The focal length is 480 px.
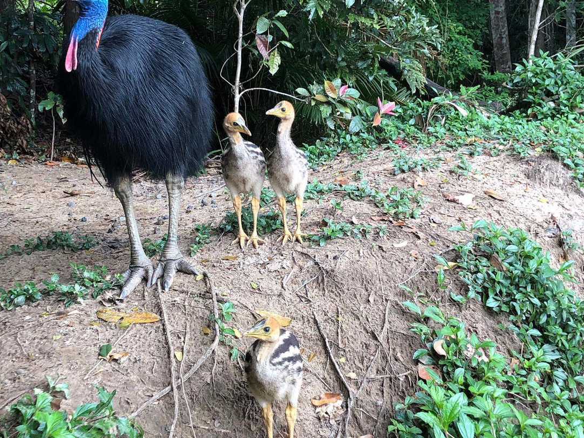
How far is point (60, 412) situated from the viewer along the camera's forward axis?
2058 mm

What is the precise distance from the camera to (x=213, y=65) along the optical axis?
6.20 m

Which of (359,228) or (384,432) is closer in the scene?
(384,432)

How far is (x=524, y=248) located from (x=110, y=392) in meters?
2.63

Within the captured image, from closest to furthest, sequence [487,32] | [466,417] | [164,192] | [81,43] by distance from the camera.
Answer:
[466,417] → [81,43] → [164,192] → [487,32]

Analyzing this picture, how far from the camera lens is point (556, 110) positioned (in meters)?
5.97

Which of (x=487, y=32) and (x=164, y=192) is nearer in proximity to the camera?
(x=164, y=192)

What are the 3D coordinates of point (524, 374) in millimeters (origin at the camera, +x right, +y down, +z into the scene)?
(1324, 887, 2761)

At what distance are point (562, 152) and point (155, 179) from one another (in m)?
3.82

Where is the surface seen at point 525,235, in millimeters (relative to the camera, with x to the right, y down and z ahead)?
(1614, 114, 3350)

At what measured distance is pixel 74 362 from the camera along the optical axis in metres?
2.55

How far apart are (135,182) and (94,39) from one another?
352 cm

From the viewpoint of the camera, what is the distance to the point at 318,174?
205 inches

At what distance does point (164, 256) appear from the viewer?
3478 mm

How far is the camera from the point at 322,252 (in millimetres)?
3502

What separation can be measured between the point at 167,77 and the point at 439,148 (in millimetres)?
3122

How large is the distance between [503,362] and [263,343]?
1333mm

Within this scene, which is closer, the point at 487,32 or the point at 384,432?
the point at 384,432

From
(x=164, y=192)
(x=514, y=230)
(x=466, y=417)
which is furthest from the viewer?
(x=164, y=192)

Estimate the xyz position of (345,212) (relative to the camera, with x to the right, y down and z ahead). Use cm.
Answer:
(44, -6, 396)

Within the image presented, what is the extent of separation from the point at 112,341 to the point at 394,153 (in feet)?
11.6

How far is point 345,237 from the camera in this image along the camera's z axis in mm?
3629

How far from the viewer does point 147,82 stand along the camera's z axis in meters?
2.97
